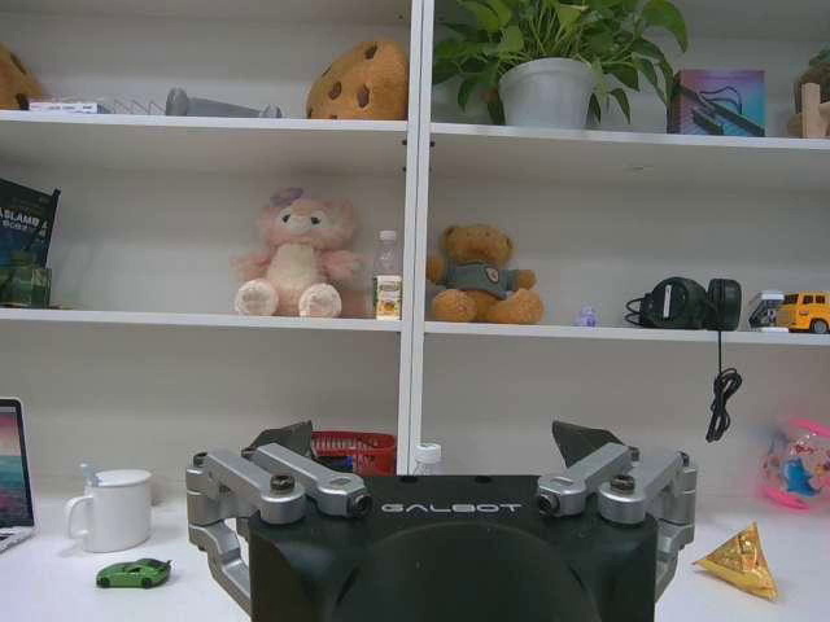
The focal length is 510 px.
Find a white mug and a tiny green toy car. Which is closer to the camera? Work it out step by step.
White mug: pixel (114, 509), depth ≈ 71.2 cm
Tiny green toy car: pixel (134, 570), depth ≈ 62.1 cm
Compare the depths: 62.1 < 71.2
Closer to the camera: tiny green toy car
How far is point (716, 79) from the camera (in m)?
0.97
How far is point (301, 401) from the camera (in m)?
1.08
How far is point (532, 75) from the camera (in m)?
0.91
